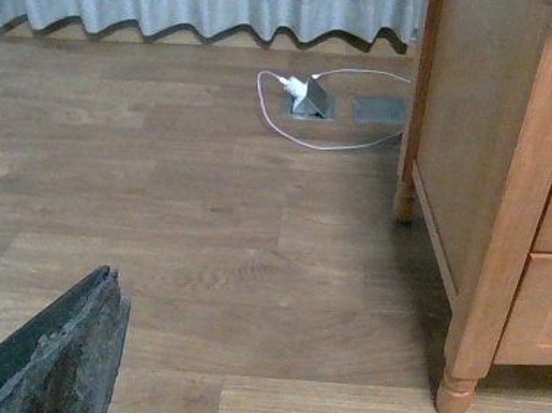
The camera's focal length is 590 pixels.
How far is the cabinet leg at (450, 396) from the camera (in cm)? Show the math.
True size ≈ 3.7 cm
Edge pixels: (436, 393), (470, 402)
Apparent size = √((470 − 436)² + (402 − 393)²) = 35 px
Depth = focal length × true size ÷ apparent size = 590 × 3.7 ÷ 35 = 62.4 cm
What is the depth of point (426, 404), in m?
0.681
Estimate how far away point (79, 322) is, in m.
0.082
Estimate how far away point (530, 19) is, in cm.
41.3
